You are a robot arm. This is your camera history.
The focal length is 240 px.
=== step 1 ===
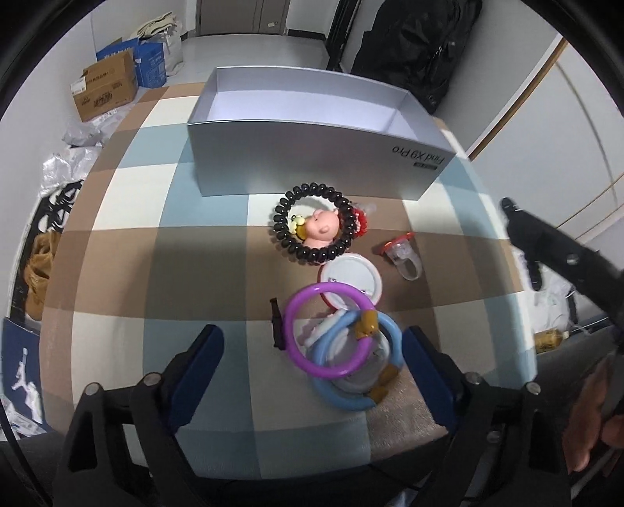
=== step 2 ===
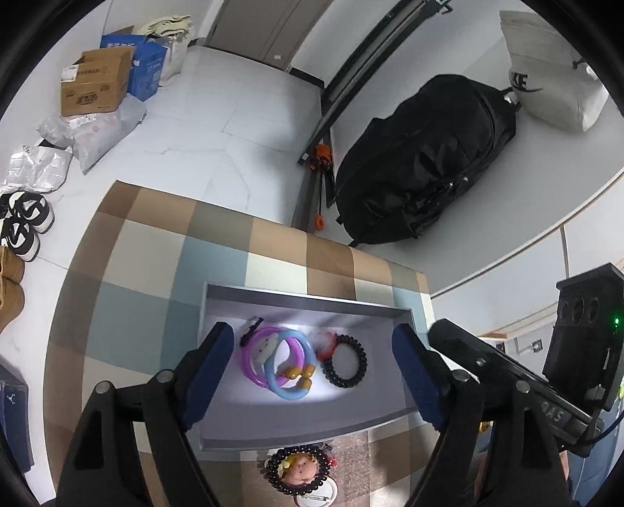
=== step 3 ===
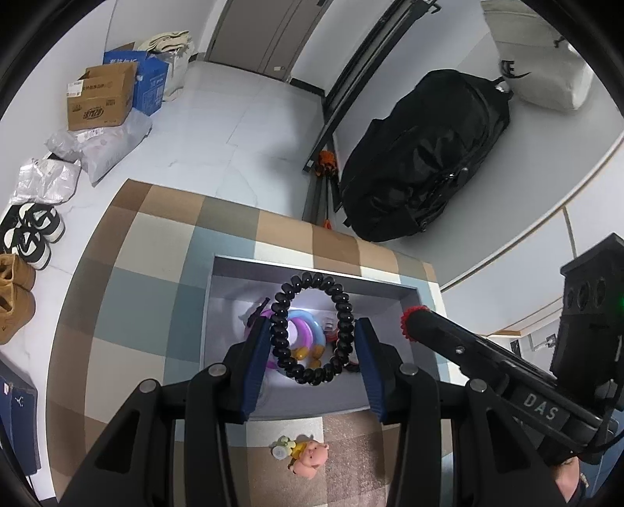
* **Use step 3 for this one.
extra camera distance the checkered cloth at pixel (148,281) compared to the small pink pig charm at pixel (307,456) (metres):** 0.032
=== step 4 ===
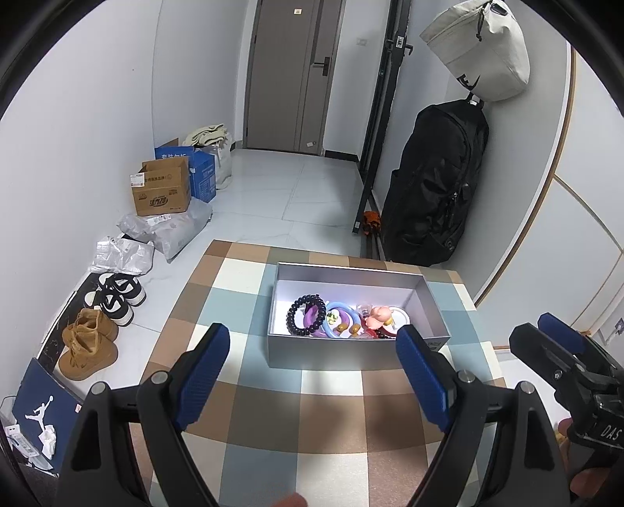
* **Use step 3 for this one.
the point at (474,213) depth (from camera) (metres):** 0.395
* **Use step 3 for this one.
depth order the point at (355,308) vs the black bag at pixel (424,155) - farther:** black bag at pixel (424,155)
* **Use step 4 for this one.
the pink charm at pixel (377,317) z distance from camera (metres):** 0.270
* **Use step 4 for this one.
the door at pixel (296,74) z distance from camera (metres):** 1.797
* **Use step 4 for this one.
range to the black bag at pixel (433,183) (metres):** 0.451
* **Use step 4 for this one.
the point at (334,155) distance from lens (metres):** 2.348
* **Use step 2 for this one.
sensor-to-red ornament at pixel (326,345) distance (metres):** 0.207
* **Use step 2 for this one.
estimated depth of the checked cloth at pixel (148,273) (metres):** 0.166
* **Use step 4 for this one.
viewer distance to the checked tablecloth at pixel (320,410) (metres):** 0.203
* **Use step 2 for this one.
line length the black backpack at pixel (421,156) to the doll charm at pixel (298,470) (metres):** 0.460
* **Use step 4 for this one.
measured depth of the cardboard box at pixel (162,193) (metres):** 0.890
